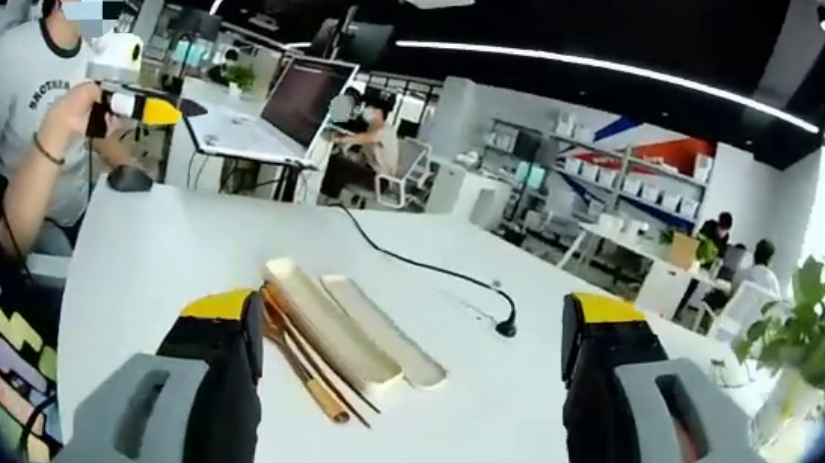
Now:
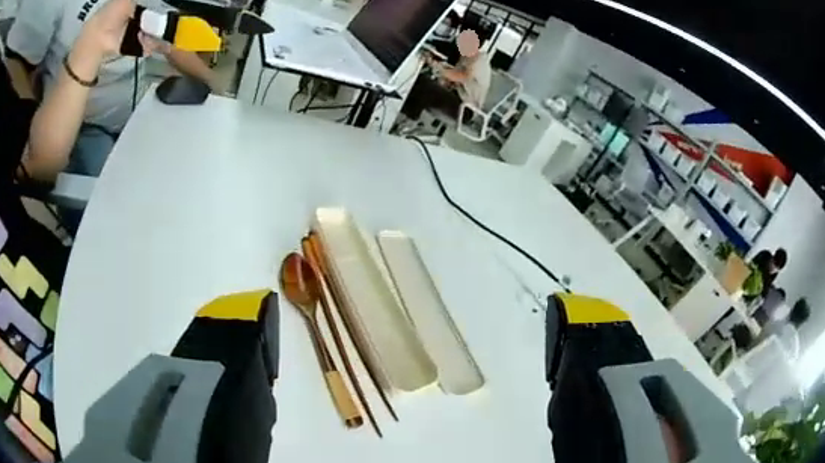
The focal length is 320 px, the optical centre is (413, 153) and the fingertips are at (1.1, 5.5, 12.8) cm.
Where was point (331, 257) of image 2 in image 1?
[288, 297]
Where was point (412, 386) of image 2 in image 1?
[382, 380]
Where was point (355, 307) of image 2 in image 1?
[317, 331]
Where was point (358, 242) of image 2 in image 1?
[308, 285]
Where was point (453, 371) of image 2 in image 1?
[416, 370]
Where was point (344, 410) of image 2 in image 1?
[329, 408]
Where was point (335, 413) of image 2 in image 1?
[321, 412]
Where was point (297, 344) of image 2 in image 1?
[274, 363]
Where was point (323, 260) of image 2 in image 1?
[282, 301]
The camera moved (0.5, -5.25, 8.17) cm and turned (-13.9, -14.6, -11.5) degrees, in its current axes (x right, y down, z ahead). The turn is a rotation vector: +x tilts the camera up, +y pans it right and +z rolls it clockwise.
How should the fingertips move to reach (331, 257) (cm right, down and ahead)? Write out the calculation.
In image 1: (288, 297)
Lens distortion: too large to triangulate
Depth by eye ~ 32.4 cm
Right of the camera ~ -8.9 cm
Down from the camera ~ 11.2 cm
Offset = (right, down, depth) - fingertips = (-8.9, 11.2, 32.4) - (1.1, 5.5, 12.8) = (-10.0, 5.7, 19.6) cm
Is that point where the fingertips would close? no
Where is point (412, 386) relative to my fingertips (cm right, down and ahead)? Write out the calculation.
In image 1: (382, 380)
Lens distortion: large, but it mostly cancels out here
Corrected for the turn = (382, 380) rotated by (13.9, 14.6, 11.5) degrees = (431, 276)
Disparity in y = 276 - 386 = -110 px
Pixels from centre = 276 - 153 = 123 px
Depth = (focal length * move down - pixels from centre * move ahead) / disparity = (320 * (-5.25) - 123 * 8.17) / (-110) = (-1680 - 1004.91) / (-110) = -2684.91 / (-110) = 24.4 cm
Right of the camera ~ -0.1 cm
Down from the camera ~ 22.2 cm
Offset = (right, down, depth) - fingertips = (-0.1, 22.2, 24.4) - (1.1, 5.5, 12.8) = (-1.2, 16.7, 11.6) cm
Is that point where the fingertips would close? no
